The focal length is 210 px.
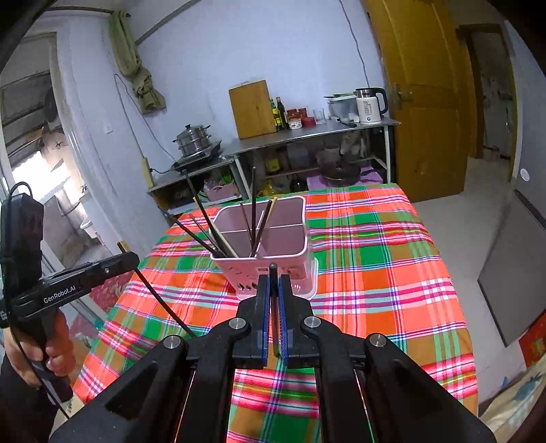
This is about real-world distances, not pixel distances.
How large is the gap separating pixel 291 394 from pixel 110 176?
149.2 cm

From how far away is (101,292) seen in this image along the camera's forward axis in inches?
63.23

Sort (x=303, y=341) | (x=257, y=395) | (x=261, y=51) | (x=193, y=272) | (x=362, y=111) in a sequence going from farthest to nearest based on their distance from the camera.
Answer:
(x=261, y=51)
(x=362, y=111)
(x=193, y=272)
(x=257, y=395)
(x=303, y=341)

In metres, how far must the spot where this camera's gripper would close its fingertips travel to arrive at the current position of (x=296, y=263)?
0.153

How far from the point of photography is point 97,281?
0.445ft

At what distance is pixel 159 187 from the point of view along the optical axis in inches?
54.27

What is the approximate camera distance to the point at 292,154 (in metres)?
1.557

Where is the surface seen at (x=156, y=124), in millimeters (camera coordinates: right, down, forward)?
(-1044, -942, 1526)

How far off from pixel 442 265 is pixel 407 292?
92mm

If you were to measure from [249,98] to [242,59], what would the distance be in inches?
14.08

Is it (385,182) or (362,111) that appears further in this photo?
(385,182)

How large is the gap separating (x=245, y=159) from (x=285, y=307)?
149.6 centimetres

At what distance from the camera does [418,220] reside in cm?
37.9

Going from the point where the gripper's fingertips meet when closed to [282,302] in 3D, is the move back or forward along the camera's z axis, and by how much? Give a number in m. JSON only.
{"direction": "back", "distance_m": 0.035}

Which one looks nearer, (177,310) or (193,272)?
(177,310)

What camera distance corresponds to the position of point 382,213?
1.399ft

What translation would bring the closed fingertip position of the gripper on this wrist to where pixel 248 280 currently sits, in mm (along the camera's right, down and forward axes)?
(-37, 46, 198)

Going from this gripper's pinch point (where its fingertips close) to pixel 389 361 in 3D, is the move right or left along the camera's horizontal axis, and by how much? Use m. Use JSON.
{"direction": "right", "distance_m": 0.040}

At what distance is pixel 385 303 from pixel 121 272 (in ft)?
1.128

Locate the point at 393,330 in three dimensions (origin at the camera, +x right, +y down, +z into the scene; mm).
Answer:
(170, 142, 231)

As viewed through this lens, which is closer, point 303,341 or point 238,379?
point 303,341

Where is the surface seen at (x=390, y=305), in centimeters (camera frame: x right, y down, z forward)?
(17.9, 11.5, 26.5)

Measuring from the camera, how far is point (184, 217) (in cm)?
72.8

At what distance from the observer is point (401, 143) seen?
119.9 cm

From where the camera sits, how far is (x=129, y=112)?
3.750 ft

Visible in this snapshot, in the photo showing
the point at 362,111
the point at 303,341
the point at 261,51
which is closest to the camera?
the point at 303,341

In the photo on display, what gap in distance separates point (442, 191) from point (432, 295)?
176.2 cm
